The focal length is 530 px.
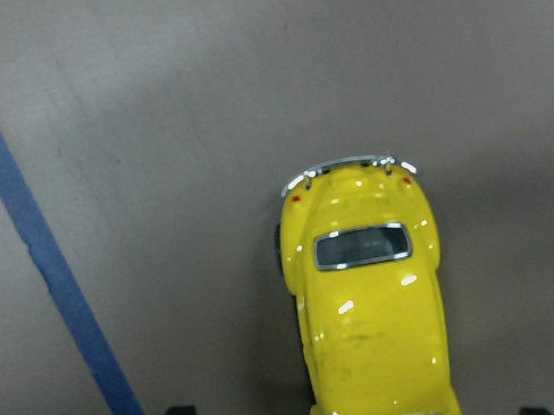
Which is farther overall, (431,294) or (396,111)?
(396,111)

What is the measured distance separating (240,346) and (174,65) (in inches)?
3.84

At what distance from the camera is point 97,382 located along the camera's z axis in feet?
0.621

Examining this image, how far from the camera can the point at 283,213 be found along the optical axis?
15.7 cm

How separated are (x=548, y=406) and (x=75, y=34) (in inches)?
8.07

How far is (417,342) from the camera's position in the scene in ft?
0.471

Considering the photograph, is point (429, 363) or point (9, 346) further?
point (9, 346)

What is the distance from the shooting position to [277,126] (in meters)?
0.176

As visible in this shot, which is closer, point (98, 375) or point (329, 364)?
point (329, 364)

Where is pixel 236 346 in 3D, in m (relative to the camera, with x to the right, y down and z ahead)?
(-0.014, 0.049, 0.184)

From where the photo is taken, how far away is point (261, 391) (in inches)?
7.28

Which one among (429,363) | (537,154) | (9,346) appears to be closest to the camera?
(429,363)

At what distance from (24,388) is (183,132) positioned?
0.109m

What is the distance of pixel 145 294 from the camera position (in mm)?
185

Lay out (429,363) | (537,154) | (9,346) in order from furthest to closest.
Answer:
(9,346), (537,154), (429,363)

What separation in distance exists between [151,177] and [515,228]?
0.124 metres

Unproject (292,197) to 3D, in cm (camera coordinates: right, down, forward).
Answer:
(0.5, -0.3, 15.7)

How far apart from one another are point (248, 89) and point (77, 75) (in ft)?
0.184

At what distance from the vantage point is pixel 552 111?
0.549ft

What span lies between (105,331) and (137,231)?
1.49 inches

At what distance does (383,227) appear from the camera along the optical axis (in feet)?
0.475

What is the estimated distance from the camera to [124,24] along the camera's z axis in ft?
0.580

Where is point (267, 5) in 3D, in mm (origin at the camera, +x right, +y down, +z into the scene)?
(-3, -65, 172)
